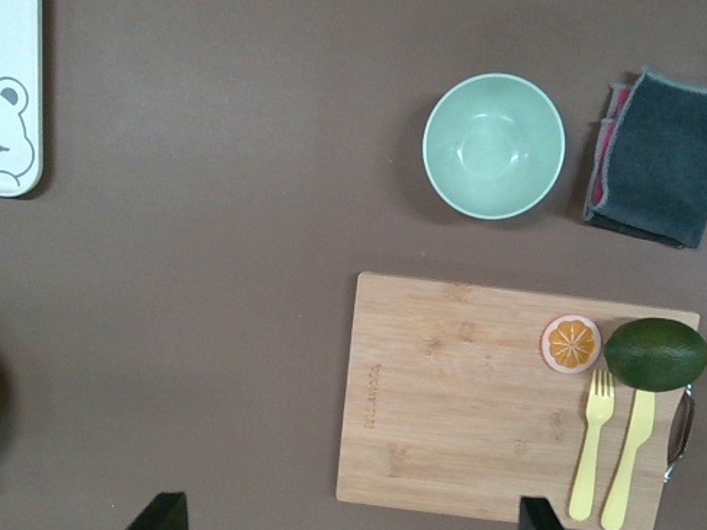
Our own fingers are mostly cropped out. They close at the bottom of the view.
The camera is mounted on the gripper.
**Question:** You're trying to reach the green bowl located at <494, 132>. Move left or right? Return JSON.
**Answer:** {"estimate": "right"}

**Question:** How much does the wrist need to advance for the fingertips to be even with the orange slice located at <571, 340> (centimeters)? Return JSON.
**Answer:** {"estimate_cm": 37.1}

**Question:** how far sideways is the orange slice located at <571, 340> from the tool tip
[centimeters] Return JSON. Count right as positive.
**Answer:** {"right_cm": 18.2}

